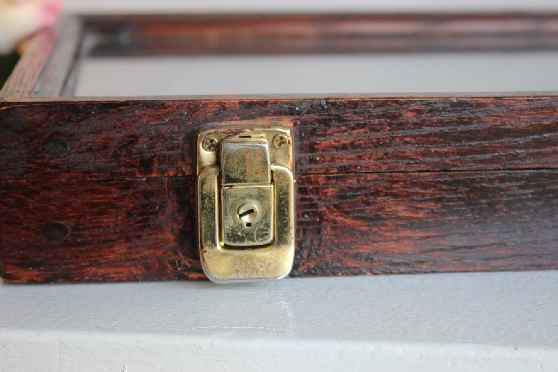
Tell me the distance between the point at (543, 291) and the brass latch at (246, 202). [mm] The distance is about 100 mm.
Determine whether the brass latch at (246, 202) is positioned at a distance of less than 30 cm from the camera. yes
